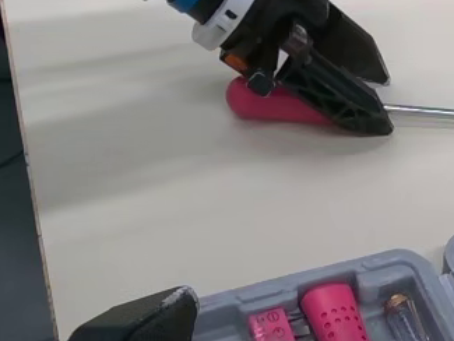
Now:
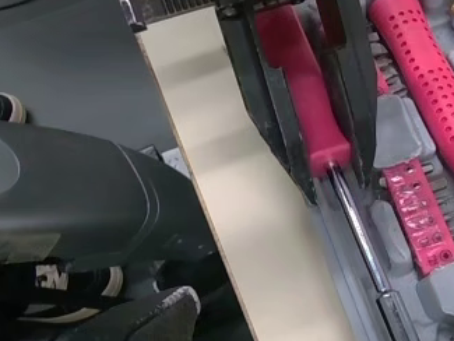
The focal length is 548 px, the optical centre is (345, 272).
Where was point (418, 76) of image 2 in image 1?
out of view
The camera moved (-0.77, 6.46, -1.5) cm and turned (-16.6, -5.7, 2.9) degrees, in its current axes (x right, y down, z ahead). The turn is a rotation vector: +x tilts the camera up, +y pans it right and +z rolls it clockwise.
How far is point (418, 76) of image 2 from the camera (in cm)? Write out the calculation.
Match in image 1: out of view, so can't triangulate
Estimated depth ≈ 23.3 cm
